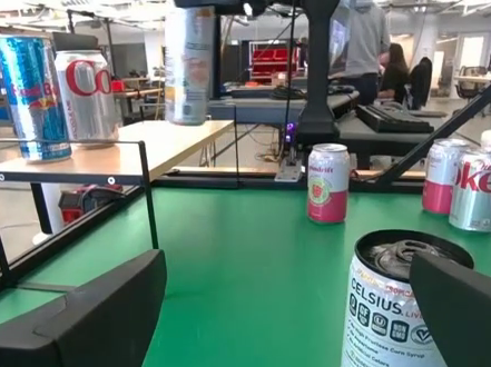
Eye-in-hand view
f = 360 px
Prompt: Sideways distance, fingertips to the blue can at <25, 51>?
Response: Left: 9.7 inches

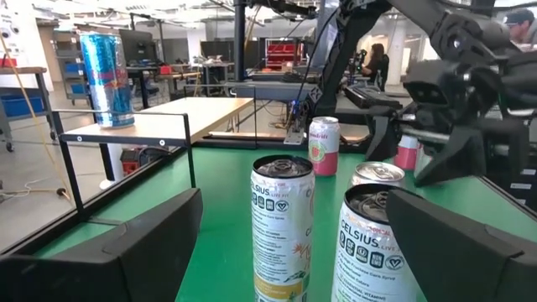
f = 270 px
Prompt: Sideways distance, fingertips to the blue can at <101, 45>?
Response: Left: 9.8 inches

